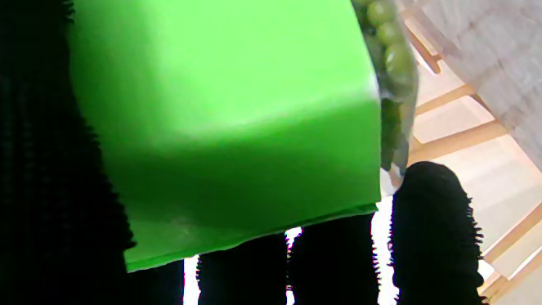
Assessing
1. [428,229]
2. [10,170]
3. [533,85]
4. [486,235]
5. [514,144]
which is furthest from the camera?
[514,144]

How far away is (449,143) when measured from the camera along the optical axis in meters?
0.481

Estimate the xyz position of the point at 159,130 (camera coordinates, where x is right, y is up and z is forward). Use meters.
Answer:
(-0.019, 0.004, 0.077)

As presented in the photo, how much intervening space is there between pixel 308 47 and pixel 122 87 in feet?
0.113

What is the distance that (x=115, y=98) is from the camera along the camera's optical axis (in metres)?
0.081

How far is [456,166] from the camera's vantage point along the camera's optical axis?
47.0 centimetres

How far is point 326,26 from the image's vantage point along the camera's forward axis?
2.94 inches

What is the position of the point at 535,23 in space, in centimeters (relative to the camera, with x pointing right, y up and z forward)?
(17.6, 8.5, 31.8)

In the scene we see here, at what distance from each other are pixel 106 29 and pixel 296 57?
39mm

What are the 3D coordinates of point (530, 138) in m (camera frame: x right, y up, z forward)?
(0.238, 0.012, 0.430)

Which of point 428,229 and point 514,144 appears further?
point 514,144

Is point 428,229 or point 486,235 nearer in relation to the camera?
point 428,229

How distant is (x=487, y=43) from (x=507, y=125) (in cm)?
10.5

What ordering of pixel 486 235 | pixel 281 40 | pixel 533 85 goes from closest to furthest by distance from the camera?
pixel 281 40 < pixel 533 85 < pixel 486 235

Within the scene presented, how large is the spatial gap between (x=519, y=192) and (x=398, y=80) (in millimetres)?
439

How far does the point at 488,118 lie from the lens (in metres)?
0.488

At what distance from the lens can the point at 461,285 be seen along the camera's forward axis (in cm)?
10.6

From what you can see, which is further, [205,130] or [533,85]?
[533,85]

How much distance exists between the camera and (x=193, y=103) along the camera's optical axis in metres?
0.077

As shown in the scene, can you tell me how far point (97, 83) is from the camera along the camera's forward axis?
0.274ft

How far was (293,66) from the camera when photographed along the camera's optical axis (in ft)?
0.244
